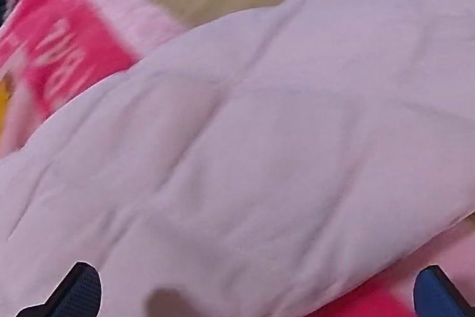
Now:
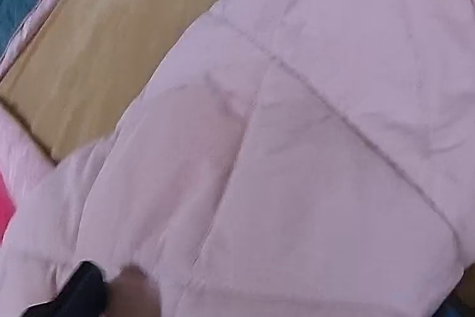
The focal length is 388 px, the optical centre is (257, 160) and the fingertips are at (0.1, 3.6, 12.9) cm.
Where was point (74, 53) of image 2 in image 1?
out of view
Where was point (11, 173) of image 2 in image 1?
[134, 27]
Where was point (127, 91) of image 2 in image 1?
out of view
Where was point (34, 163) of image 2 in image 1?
[167, 20]
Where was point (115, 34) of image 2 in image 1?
out of view
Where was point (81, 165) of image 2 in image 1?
[257, 18]
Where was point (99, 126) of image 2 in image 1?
[253, 3]
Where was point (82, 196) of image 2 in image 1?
[265, 37]
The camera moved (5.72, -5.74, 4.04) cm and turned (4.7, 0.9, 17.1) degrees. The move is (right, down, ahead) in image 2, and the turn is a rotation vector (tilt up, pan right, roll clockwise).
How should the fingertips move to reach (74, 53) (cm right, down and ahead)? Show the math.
In image 1: out of view, so can't triangulate
Depth by eye: about 28.6 cm
Right of the camera: about -15.1 cm
Down from the camera: about -8.9 cm
Offset = (right, down, depth) - fingertips = (-15.1, -8.9, 28.6) - (0.1, 3.6, 12.9) = (-15.2, -12.5, 15.7) cm
Would closing now pinch that exact spot? no
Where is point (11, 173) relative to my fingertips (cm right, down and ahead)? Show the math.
In image 1: (134, 27)
Lens distortion: too large to triangulate
Depth by eye: about 24.6 cm
Right of the camera: about -18.3 cm
Down from the camera: about 1.0 cm
Offset = (right, down, depth) - fingertips = (-18.3, 1.0, 24.6) - (0.1, 3.6, 12.9) = (-18.4, -2.6, 11.7) cm
Would closing now pinch that exact spot? no
